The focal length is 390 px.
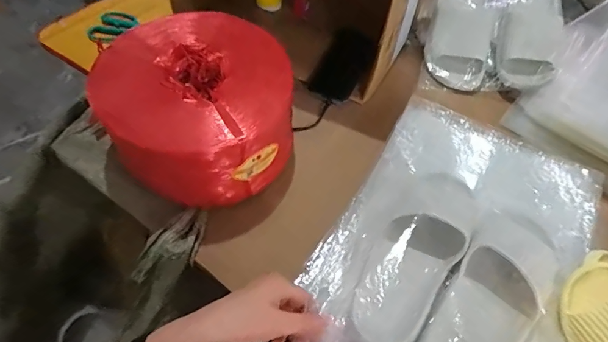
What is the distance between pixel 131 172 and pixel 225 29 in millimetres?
252

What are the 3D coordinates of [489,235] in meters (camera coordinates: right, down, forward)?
(0.232, 0.081, 0.474)

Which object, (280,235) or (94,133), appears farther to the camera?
(94,133)

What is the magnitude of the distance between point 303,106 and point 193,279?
0.351 m

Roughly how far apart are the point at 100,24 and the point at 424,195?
0.725 m

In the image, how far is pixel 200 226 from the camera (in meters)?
0.542

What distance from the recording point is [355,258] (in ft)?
1.633

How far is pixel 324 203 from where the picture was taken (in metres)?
0.554

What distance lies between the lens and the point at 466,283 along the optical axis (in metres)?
0.453

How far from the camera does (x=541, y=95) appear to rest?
69.7 cm

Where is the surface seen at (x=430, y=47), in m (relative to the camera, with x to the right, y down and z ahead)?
(0.248, -0.241, 0.758)

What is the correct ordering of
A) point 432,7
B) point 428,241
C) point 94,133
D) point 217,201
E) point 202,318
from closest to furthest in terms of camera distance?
point 202,318 < point 428,241 < point 217,201 < point 94,133 < point 432,7

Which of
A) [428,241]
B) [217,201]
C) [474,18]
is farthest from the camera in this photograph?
[474,18]

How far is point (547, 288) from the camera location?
45.8cm

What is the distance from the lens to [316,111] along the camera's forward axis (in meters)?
0.718

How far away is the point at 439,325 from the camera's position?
1.430 ft

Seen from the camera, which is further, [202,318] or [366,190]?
[366,190]

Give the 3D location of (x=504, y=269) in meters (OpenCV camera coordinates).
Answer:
(0.234, 0.115, 0.440)

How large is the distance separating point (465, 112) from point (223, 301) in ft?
1.714

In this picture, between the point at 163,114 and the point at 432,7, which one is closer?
the point at 163,114

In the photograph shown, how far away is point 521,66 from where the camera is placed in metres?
0.719

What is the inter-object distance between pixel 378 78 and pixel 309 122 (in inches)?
5.58

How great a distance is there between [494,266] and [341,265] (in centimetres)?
18.2
